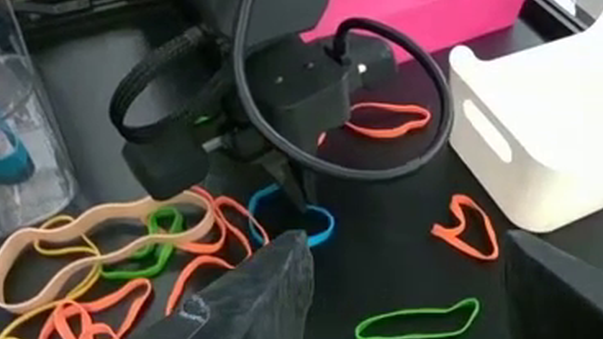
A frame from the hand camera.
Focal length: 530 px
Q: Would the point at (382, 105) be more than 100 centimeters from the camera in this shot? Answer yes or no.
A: no
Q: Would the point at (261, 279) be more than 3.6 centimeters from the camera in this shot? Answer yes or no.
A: yes
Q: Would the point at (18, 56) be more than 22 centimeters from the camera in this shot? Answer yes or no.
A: yes
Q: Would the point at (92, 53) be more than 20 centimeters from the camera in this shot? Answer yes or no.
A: yes
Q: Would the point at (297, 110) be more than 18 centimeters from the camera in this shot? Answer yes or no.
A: yes
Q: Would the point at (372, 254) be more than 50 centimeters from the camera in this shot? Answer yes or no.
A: no
